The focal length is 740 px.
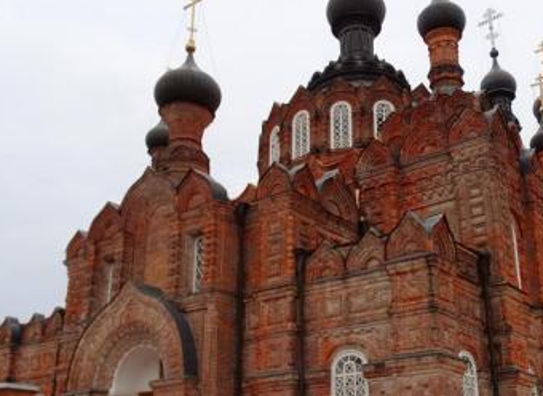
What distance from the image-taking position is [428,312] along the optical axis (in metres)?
12.2

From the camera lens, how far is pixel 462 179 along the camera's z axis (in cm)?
1552

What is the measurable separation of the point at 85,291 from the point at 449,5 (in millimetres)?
12076

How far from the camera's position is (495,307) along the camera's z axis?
45.7 ft

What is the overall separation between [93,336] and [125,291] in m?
1.34

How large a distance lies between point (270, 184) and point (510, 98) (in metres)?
15.2

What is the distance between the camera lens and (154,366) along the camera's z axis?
16447mm

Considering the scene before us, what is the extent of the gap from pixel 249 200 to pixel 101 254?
3.85 meters

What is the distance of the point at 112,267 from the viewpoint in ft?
58.6

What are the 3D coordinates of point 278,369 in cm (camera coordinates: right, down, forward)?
(14, 328, 1392)

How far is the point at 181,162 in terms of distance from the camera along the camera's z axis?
18.4 m

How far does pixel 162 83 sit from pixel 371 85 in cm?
603

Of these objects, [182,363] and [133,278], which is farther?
[133,278]

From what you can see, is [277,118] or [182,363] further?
[277,118]

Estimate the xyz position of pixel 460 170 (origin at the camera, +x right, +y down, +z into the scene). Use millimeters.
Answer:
(4048, -600, 15604)

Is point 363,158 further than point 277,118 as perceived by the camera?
No

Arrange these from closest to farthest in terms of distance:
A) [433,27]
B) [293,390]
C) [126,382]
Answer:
[293,390], [126,382], [433,27]

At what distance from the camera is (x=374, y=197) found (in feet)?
55.9

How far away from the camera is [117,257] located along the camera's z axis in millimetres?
17590

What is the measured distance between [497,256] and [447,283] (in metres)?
2.03

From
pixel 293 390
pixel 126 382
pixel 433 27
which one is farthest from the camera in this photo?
pixel 433 27

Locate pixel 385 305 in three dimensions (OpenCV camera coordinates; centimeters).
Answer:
(204, 193, 1301)

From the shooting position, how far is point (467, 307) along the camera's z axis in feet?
44.5
